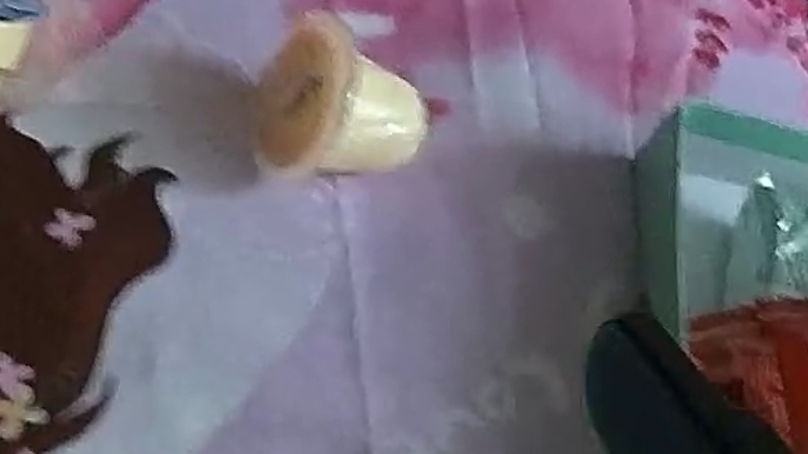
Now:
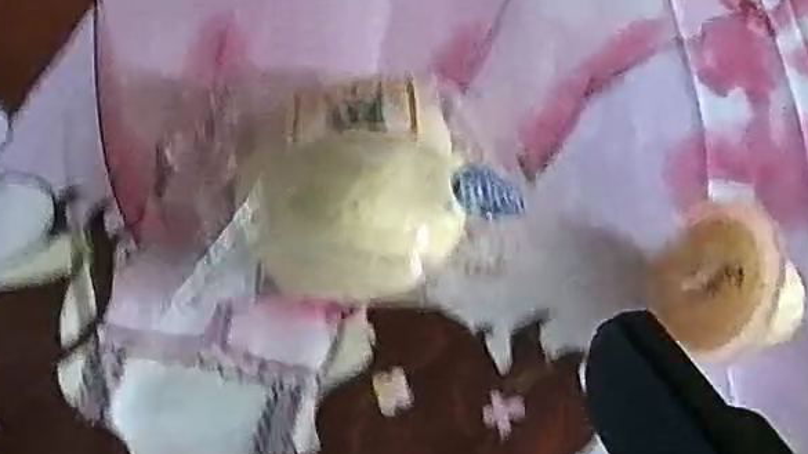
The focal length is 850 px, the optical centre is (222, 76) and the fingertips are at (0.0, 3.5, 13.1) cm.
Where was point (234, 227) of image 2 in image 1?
out of view
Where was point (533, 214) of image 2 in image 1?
[126, 46]
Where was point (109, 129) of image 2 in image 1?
out of view
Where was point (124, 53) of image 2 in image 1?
out of view
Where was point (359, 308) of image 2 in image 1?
out of view
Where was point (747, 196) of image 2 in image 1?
[381, 24]
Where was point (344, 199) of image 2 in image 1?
out of view
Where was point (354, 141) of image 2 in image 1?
out of view
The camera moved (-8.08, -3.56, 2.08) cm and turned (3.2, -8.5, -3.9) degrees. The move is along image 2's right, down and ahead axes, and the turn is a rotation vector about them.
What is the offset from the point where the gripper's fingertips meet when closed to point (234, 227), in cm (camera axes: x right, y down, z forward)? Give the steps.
Same point in image 1: out of view, so can't triangulate
Depth by eye ≈ 18.4 cm
Right of the camera = (x - centre x) · depth / focal length = (234 - 222) · 18.4 / 850 = 0.3 cm
Down from the camera = (y - centre y) · depth / focal length = (227 - 76) · 18.4 / 850 = 3.3 cm
Offset = (right, down, depth) - fingertips = (0.3, 3.3, 18.4) - (0.0, 3.5, 13.1) = (0.3, -0.2, 5.3) cm
Is that point where the fingertips would close? no
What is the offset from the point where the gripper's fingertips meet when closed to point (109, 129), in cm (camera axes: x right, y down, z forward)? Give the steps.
Same point in image 1: out of view, so can't triangulate
Depth by eye ≈ 23.6 cm
Right of the camera = (x - centre x) · depth / focal length = (109 - 222) · 23.6 / 850 = -3.1 cm
Down from the camera = (y - centre y) · depth / focal length = (129 - 76) · 23.6 / 850 = 1.5 cm
Offset = (right, down, depth) - fingertips = (-3.1, 1.5, 23.6) - (0.0, 3.5, 13.1) = (-3.1, -2.0, 10.5) cm
Is that point where the fingertips would close? no
